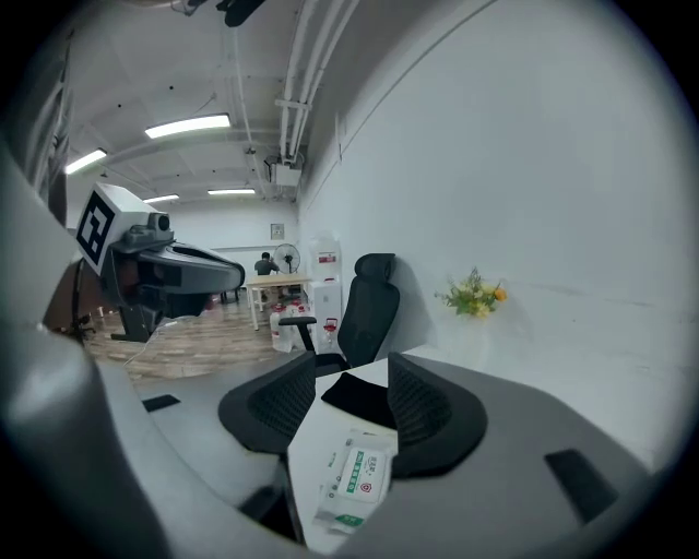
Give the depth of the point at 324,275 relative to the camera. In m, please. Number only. 1.643
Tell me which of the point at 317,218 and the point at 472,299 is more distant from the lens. point at 317,218
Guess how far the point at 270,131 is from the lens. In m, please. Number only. 2.266
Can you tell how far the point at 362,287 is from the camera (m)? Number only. 0.990
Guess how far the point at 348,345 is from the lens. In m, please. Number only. 0.962
